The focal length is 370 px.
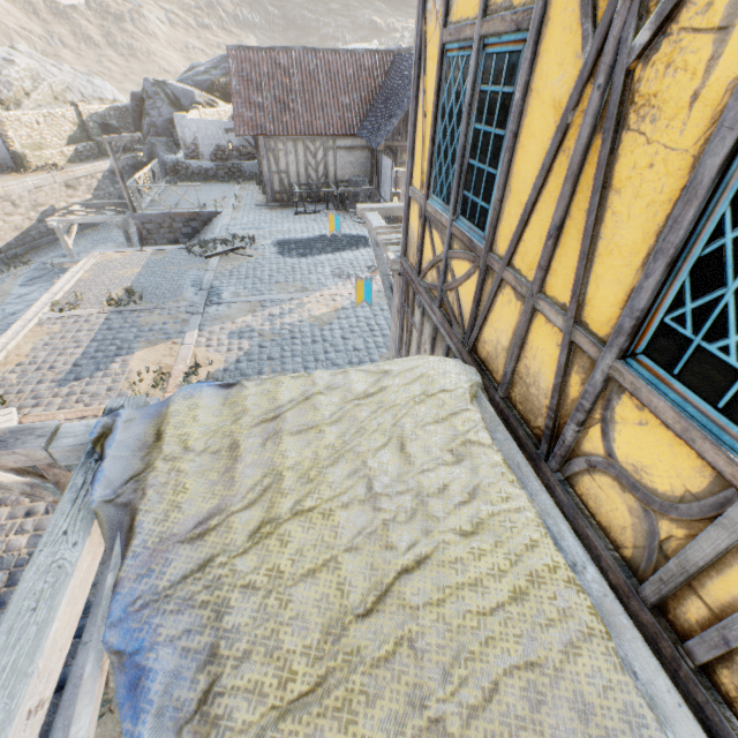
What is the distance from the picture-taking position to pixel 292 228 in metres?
15.5

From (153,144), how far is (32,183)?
29.5 ft

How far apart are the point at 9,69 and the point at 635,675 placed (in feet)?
150

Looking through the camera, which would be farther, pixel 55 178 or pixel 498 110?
pixel 55 178

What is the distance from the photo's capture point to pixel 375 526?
2111mm

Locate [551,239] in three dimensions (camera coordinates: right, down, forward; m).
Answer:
(1.09, -0.78, 2.21)

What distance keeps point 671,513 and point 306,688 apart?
178cm

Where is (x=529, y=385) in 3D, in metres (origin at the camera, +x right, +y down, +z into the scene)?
(1.16, 0.12, 2.65)

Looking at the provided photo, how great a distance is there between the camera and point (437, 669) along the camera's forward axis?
1.60m

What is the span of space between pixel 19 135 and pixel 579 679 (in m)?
35.3

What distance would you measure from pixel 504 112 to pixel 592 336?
1732 mm

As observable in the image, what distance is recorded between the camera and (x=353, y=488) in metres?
2.30

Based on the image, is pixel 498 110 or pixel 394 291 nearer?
pixel 498 110

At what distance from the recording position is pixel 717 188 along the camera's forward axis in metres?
1.36

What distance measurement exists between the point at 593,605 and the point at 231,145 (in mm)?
21814

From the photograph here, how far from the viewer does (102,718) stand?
12.3 feet

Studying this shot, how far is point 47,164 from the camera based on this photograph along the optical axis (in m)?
23.8

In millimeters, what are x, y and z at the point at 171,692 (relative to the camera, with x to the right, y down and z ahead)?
(-829, 1355, 1546)

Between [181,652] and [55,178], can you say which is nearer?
[181,652]

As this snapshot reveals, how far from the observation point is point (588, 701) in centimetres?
153

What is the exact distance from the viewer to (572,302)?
6.91 ft

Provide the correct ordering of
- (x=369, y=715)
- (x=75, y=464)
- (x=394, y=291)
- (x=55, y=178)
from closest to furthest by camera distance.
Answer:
(x=369, y=715) < (x=75, y=464) < (x=394, y=291) < (x=55, y=178)

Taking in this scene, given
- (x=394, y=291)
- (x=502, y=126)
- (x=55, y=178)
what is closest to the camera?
(x=502, y=126)
